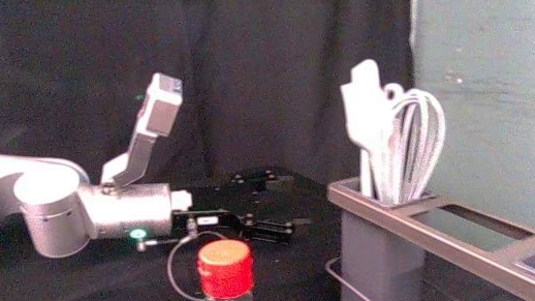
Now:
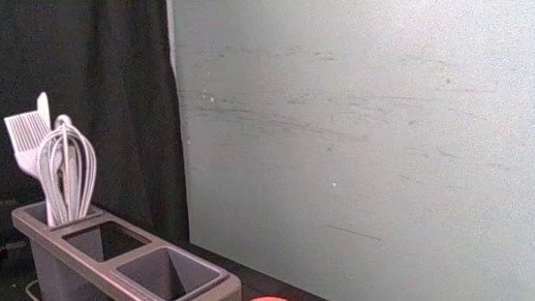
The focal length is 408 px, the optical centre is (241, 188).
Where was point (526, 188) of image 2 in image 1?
out of view
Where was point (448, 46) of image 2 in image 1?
out of view
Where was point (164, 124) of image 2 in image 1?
hidden
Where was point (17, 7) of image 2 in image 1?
out of view
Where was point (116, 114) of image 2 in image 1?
hidden
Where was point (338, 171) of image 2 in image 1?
out of view
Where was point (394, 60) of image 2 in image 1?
out of view
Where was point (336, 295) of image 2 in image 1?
out of view
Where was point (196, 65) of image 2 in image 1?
[443, 43]
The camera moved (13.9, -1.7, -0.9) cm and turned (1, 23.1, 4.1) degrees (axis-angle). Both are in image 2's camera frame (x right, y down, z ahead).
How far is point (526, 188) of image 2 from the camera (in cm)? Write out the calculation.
Same point in image 1: out of view, so can't triangulate
Depth ≈ 60.0 cm
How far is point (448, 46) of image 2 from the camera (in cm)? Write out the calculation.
Same point in image 1: out of view, so can't triangulate
Depth ≈ 61.3 cm
